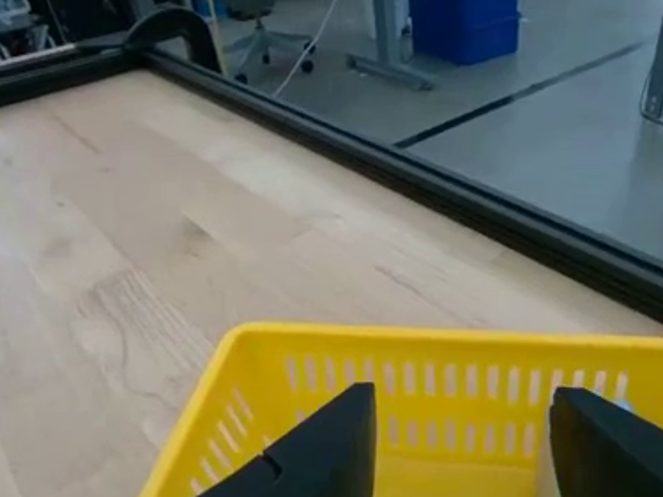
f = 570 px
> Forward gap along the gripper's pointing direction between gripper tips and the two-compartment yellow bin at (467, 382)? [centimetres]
Roughly 7.3 cm.
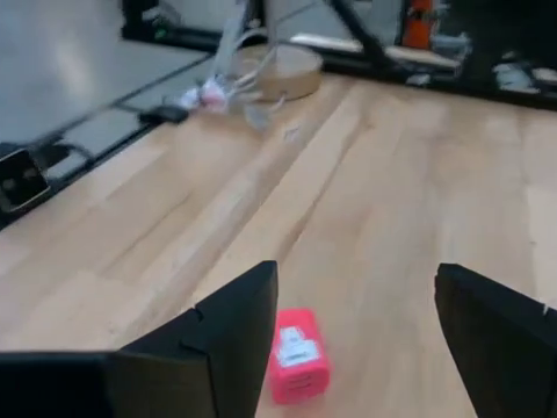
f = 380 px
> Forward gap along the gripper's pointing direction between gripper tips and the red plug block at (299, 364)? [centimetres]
Roughly 6.1 cm.
